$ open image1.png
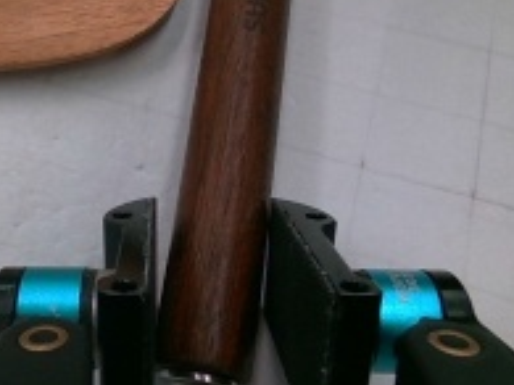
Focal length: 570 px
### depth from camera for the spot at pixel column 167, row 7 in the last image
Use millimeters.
130 mm

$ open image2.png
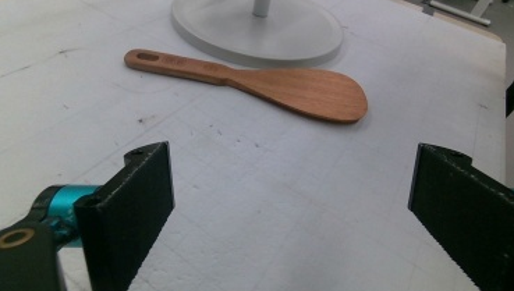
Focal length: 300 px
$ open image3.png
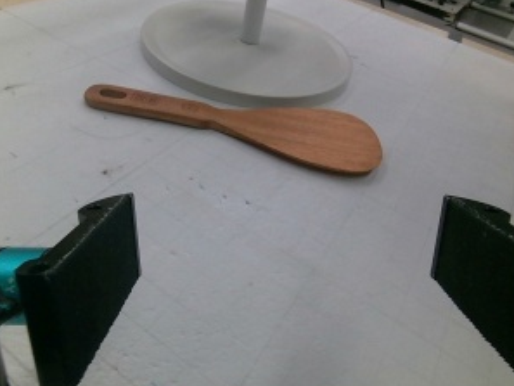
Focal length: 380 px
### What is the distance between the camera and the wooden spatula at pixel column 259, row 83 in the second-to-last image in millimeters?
275 mm

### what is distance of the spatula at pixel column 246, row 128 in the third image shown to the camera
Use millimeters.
275 mm

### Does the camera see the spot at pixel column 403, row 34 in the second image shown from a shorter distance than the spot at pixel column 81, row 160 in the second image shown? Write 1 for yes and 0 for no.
0

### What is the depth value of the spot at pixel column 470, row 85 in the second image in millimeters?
350 mm

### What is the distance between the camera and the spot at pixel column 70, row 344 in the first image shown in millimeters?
62 mm

